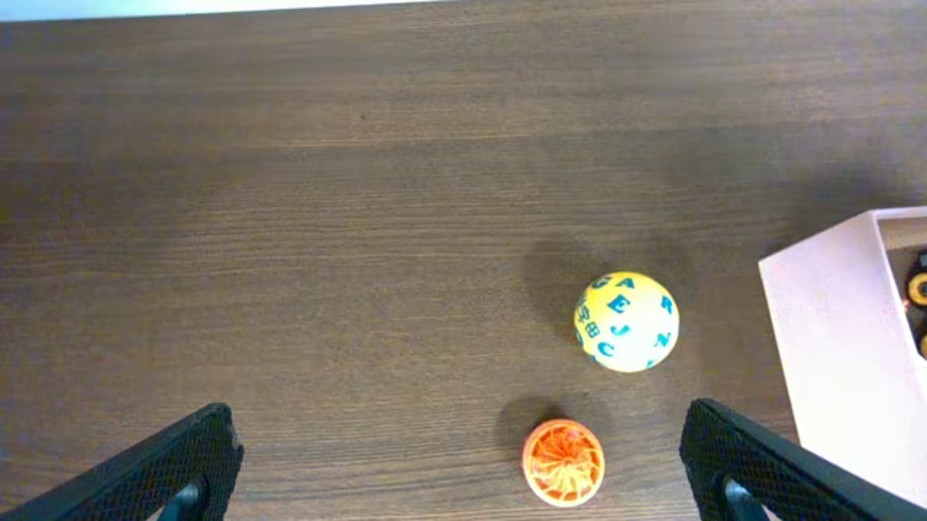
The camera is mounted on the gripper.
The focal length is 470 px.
Question: In the camera's view, shifting the gripper which way, left or right, would narrow the sideways gap to the orange lattice toy?
Answer: right

Question: Scanning this photo from bottom to top, which do you reach first, the orange lattice toy or the yellow ball?
Answer: the orange lattice toy

Question: If you cropped rows off the bottom of the photo one at a time, which of the orange lattice toy or the yellow ball would disappear first?
Answer: the orange lattice toy

Question: To slide the yellow ball toward the centre of the photo, which side of it should you push on, left or right?
Answer: right

